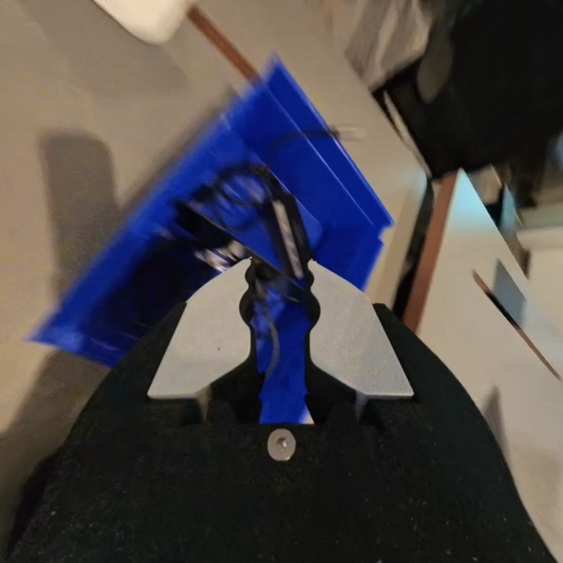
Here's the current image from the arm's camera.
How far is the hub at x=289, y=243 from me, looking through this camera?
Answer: 0.304 m
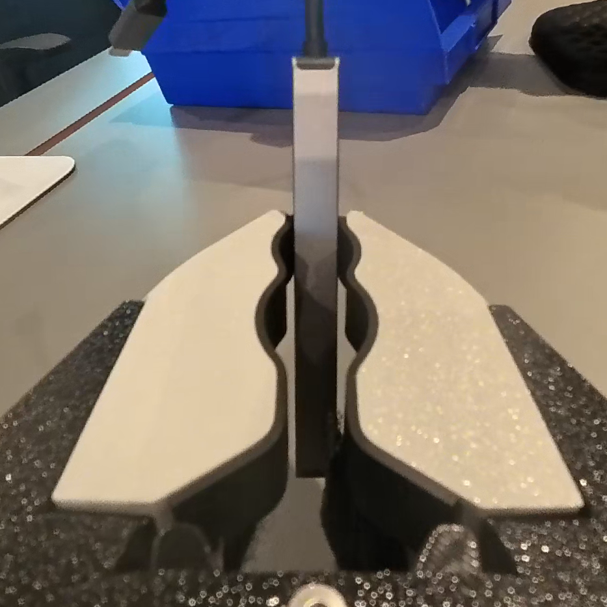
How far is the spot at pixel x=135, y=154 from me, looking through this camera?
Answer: 0.426 m
